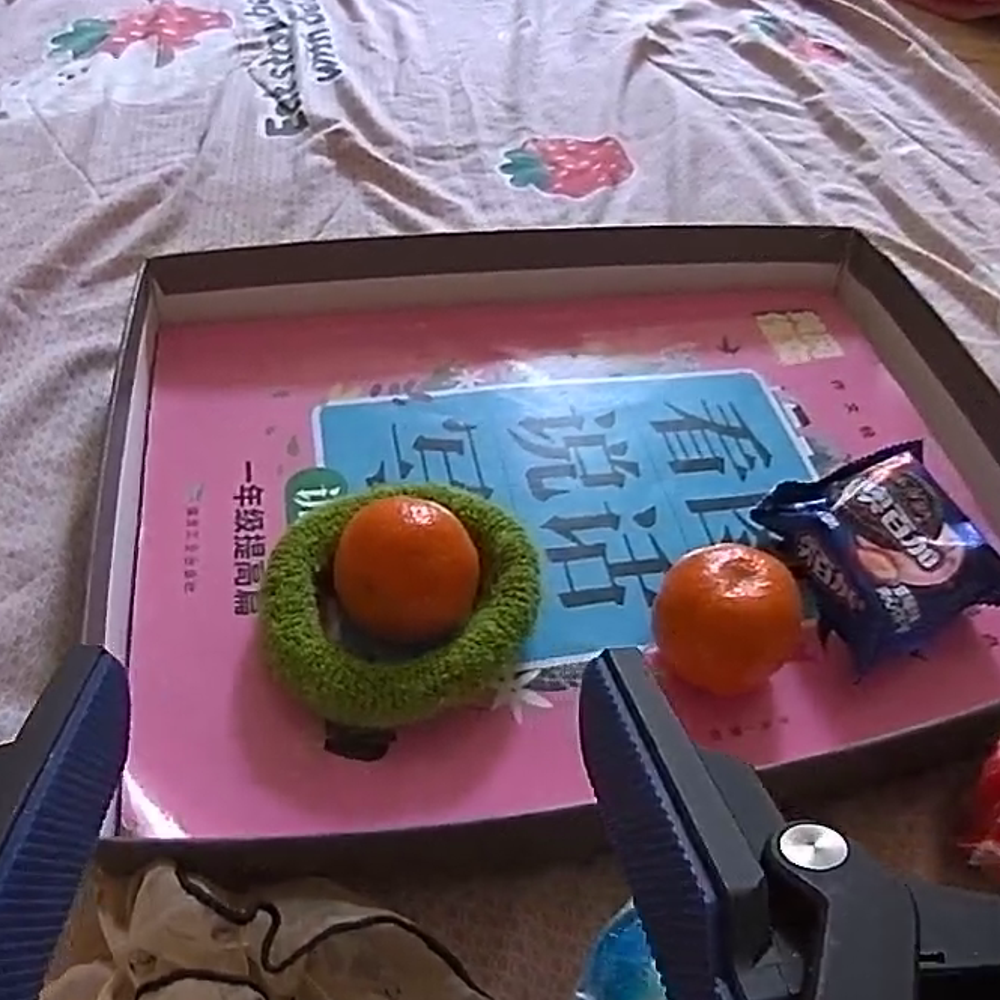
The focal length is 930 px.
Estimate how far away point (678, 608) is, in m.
0.22
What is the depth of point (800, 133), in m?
0.48
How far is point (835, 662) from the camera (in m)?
0.23
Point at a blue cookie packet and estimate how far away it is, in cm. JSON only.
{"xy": [890, 563], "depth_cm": 23.1}
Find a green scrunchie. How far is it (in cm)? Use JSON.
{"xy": [340, 684], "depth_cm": 22.3}
